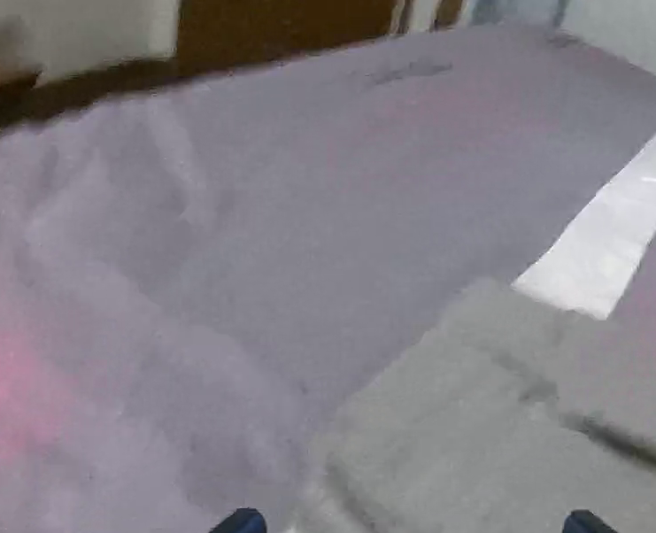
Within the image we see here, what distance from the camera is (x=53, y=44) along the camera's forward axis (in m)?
1.879

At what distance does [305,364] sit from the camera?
0.264m

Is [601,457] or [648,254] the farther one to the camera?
[648,254]

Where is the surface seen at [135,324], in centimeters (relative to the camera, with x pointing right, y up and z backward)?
(-8.2, -2.2, -27.0)

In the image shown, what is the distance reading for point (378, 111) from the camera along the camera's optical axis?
1.798 ft

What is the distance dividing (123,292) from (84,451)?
0.308 feet

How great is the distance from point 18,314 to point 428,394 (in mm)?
179

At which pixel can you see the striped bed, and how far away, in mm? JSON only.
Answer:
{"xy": [186, 261], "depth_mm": 318}

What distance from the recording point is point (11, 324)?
0.259 m

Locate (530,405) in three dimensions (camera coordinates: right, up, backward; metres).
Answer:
(0.068, -0.046, -0.209)

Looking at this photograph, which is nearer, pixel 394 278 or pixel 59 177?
pixel 394 278

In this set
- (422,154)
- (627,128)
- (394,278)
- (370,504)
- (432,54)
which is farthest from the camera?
(432,54)

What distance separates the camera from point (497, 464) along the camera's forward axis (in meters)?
0.188

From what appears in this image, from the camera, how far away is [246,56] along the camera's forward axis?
6.762 feet

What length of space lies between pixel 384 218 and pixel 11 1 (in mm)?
1799

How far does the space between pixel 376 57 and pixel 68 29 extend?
1585mm

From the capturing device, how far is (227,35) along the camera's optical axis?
2071 millimetres

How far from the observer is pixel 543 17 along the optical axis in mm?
1471
